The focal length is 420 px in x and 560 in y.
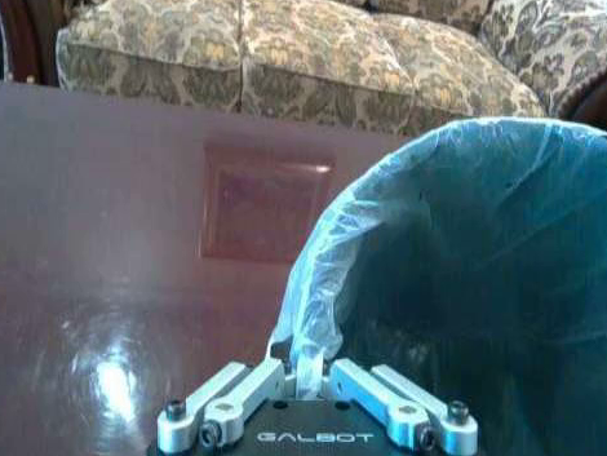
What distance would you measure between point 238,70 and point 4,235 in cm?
77.8

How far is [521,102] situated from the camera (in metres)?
1.411

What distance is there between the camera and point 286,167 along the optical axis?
0.784m

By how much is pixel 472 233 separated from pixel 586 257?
67 millimetres

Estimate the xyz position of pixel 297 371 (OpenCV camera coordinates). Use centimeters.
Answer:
(-0.3, 4.7, 18.7)

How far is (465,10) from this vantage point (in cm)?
176.8

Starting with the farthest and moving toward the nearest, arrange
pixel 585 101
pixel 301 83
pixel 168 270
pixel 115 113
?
pixel 585 101, pixel 301 83, pixel 115 113, pixel 168 270

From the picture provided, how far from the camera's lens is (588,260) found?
0.267 meters

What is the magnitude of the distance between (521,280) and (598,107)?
1.466 meters

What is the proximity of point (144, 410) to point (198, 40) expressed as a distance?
3.057ft

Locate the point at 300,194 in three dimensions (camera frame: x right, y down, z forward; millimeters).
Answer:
(-5, -46, 737)

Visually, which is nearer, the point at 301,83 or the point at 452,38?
the point at 301,83

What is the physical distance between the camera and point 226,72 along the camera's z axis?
1.182 metres

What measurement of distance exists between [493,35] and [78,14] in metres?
1.547

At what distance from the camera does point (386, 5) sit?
1.709m

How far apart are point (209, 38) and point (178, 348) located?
88.7cm

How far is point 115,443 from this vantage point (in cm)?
39.9

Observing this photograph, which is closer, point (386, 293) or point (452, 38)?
point (386, 293)

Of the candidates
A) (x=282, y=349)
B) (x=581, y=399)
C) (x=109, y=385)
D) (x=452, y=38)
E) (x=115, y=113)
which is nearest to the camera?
(x=282, y=349)

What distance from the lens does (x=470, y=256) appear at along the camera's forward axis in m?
0.288

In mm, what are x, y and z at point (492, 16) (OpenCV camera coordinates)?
(795, -669, 1769)

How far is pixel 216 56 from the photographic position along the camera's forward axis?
1.174 metres

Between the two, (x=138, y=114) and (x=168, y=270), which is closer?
(x=168, y=270)
